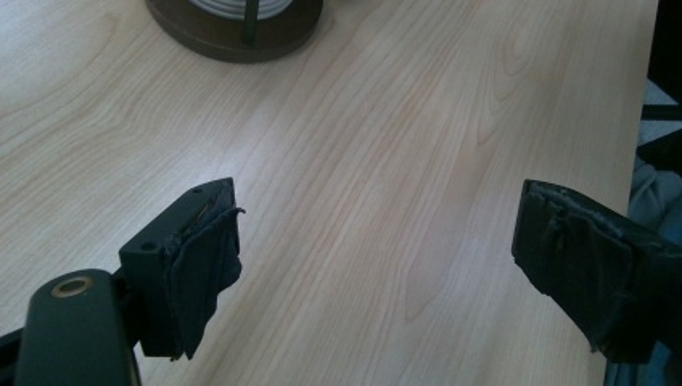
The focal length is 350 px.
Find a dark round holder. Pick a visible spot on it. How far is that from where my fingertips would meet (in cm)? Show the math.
Where the fingertips would meet: pixel (370, 216), depth ≈ 11.4 cm
Dark round holder: pixel (250, 41), depth ≈ 19.6 cm
Ahead = object depth − fingertip depth = 19.6 − 11.4 = 8.2 cm
Right of the fingertips ≈ -6.1 cm
Down from the fingertips ≈ -9.3 cm
Total distance = √(ahead² + right² + down²) = √(8.2² + (-6.1)² + (-9.3)²) = 13.8 cm
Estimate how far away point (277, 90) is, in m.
0.206
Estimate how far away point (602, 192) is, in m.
0.257
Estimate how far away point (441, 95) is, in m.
0.242
